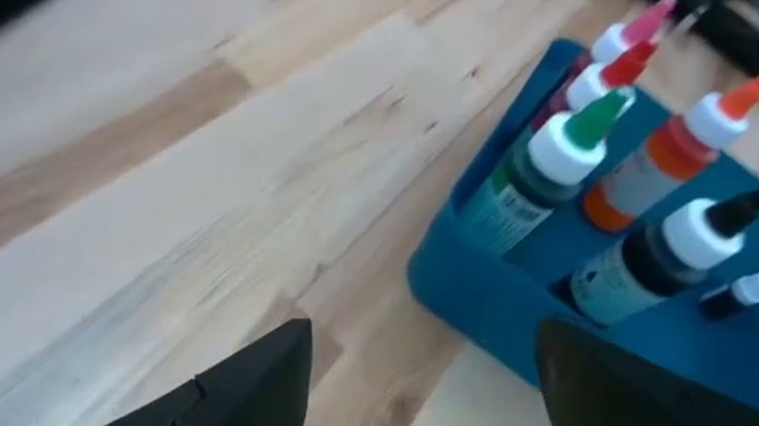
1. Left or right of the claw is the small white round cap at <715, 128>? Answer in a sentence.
The side of the gripper that the small white round cap at <715, 128> is on is the right.
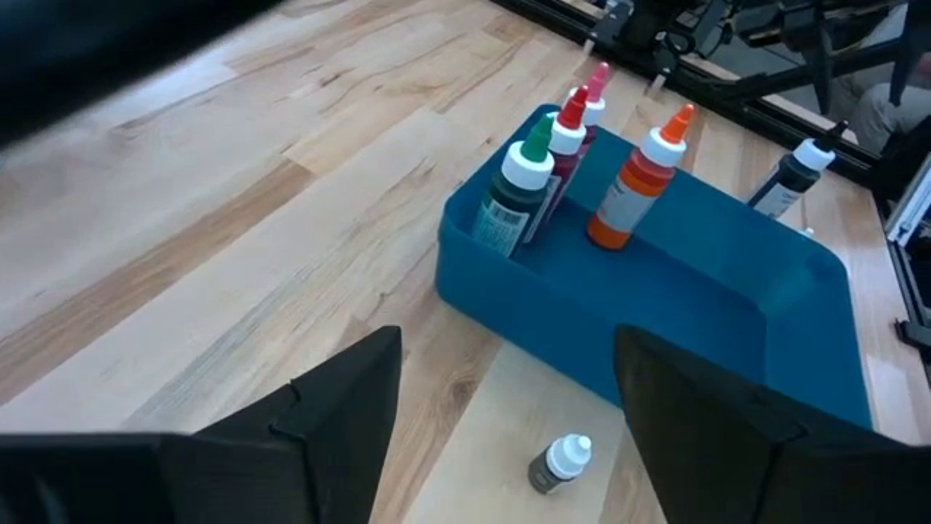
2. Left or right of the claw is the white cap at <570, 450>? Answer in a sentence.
The side of the gripper that the white cap at <570, 450> is on is the right.
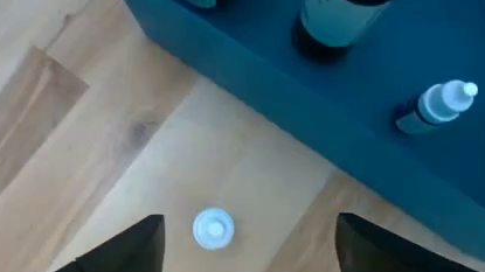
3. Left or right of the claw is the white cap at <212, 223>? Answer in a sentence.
The side of the gripper that the white cap at <212, 223> is on is the left.
